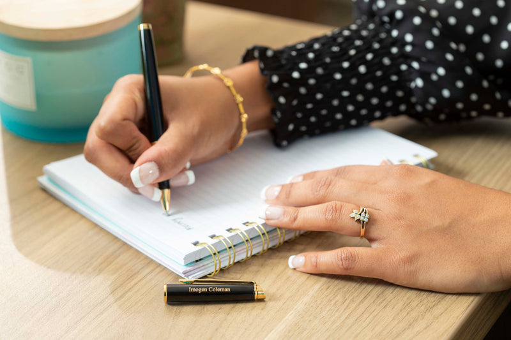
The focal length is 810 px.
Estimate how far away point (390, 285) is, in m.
0.429
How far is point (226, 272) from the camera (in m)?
0.435
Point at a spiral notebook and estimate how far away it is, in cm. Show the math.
Position in the image: (216, 197)
Edges: (95, 222), (434, 152)
Apparent size = √((434 − 95)² + (222 − 152)²) = 346 px
True size ≈ 20.3 cm
Distance from the camera = focal length × true size / apparent size = 810 × 20.3 / 346 = 47.5 cm
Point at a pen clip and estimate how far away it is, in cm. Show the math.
Position in the image: (216, 281)
Edges: (179, 280), (255, 282)
Apparent size = √((255 − 179)² + (282 − 280)²) = 76 px
True size ≈ 3.9 cm
Distance from the camera = focal length × true size / apparent size = 810 × 3.9 / 76 = 41.6 cm
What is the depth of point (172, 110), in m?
0.485
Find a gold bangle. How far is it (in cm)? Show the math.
Position in the image: (232, 91)
Edges: (205, 64), (247, 133)
Apparent size = √((247 − 205)² + (133 − 64)²) = 81 px
True size ≈ 5.2 cm
Distance from the camera = focal length × true size / apparent size = 810 × 5.2 / 81 = 52.0 cm
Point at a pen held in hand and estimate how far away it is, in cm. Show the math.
Position in the image: (152, 99)
Edges: (144, 23), (167, 212)
Apparent size = √((167 − 144)² + (212 − 23)²) = 190 px
True size ≈ 11.1 cm
Distance from the camera = focal length × true size / apparent size = 810 × 11.1 / 190 = 47.3 cm
